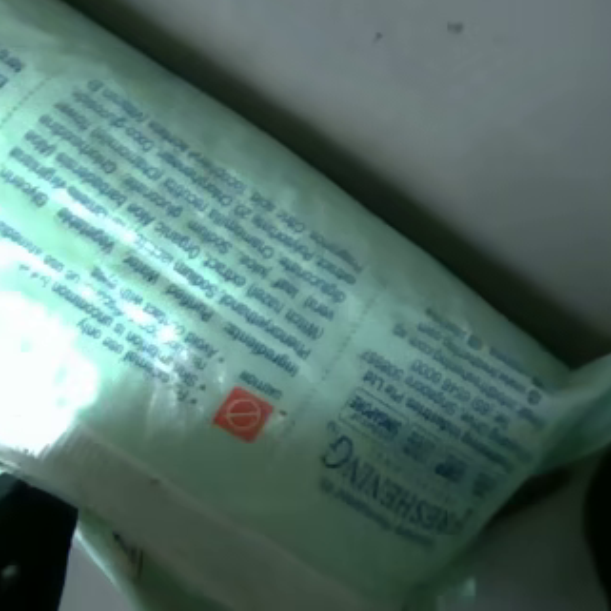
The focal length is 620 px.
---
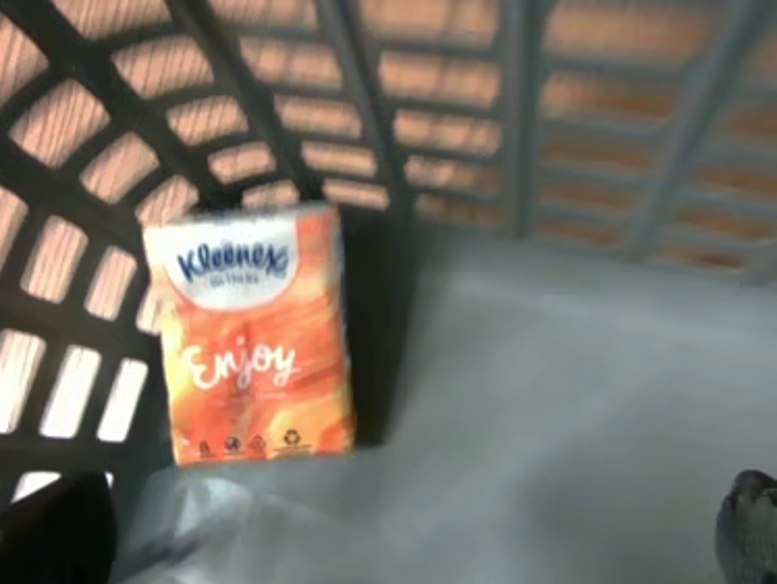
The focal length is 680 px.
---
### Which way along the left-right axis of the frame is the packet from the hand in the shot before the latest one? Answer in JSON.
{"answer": "left"}

